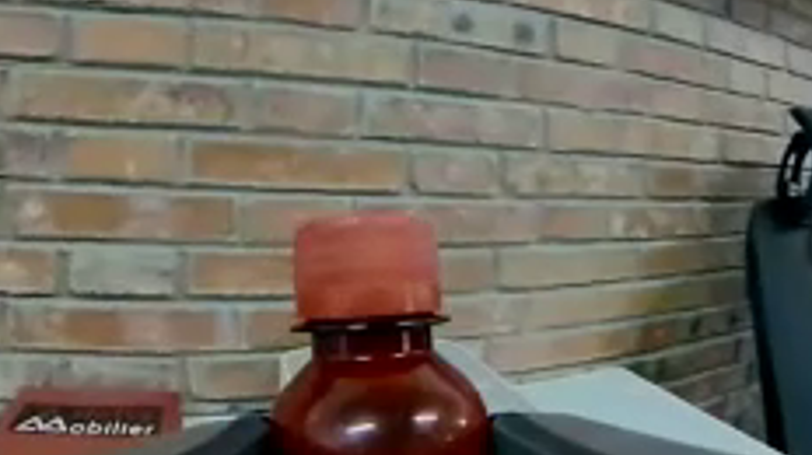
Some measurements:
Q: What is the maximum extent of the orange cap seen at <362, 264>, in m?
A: 0.026 m.
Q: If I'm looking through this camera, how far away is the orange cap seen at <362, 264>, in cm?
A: 9.4 cm.
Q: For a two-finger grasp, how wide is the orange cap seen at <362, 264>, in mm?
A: 19 mm.
